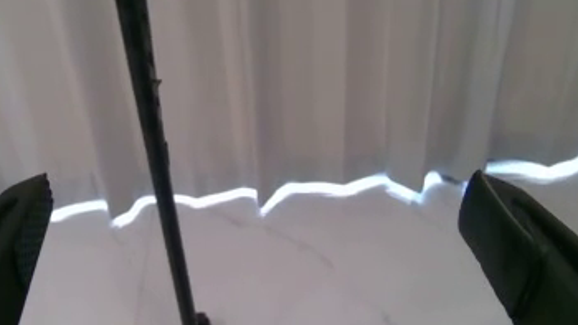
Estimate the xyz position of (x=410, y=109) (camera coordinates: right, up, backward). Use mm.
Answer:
(309, 134, -1457)

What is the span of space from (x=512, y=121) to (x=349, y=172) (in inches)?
17.89

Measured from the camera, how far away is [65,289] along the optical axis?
3.890 feet

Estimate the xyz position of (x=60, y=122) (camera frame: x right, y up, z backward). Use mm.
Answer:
(-603, 107, -1355)

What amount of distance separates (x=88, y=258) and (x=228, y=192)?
43.9 cm

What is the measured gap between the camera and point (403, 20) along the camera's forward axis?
1.366 metres

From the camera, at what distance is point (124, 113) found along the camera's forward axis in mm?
1376

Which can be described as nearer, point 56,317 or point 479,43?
point 56,317

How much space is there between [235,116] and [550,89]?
82.3 centimetres

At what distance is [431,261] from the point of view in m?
1.279

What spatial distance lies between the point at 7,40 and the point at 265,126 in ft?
2.222

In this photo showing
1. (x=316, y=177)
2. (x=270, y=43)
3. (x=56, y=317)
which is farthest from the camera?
(x=316, y=177)

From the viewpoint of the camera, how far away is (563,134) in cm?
156.9

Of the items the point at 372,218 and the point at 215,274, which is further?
the point at 372,218

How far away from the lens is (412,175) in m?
1.528

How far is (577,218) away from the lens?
1.415m

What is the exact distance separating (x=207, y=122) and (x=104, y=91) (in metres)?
0.278

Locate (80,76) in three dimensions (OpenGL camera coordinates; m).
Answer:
(-0.512, 0.212, -1.273)

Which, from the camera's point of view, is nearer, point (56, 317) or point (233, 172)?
point (56, 317)

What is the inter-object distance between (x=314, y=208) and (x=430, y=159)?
34.4 cm

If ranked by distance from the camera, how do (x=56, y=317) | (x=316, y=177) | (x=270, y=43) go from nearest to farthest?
1. (x=56, y=317)
2. (x=270, y=43)
3. (x=316, y=177)

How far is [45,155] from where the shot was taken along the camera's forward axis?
4.575ft

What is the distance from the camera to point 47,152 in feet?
4.559
